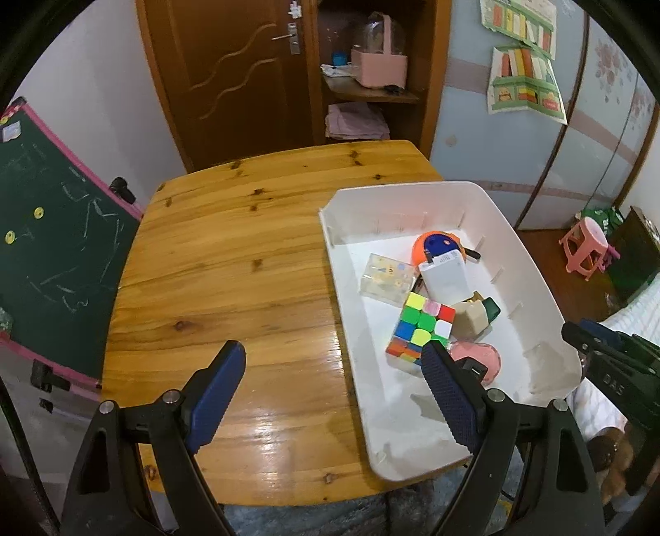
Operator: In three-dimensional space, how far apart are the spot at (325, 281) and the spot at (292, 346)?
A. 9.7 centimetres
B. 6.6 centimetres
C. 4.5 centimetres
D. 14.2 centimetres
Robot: A
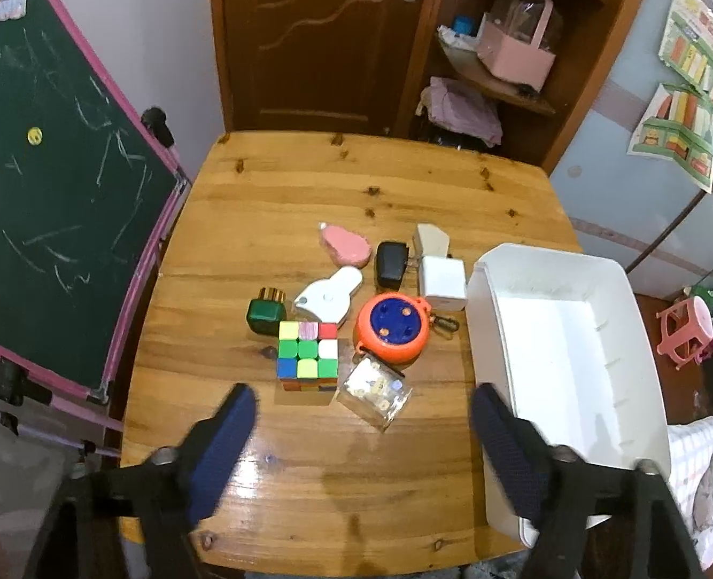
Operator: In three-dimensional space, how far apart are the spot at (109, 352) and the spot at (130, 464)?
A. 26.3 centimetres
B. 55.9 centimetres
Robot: A
